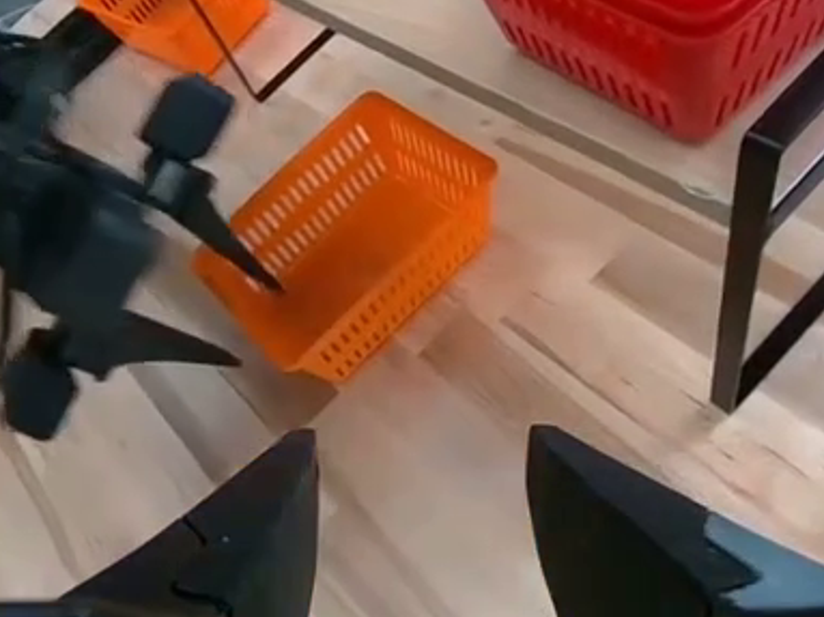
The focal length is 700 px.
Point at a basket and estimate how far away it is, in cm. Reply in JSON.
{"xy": [362, 224], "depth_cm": 45.3}
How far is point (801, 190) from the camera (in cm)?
20.1
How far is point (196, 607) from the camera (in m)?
0.056
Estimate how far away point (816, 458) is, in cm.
30.3
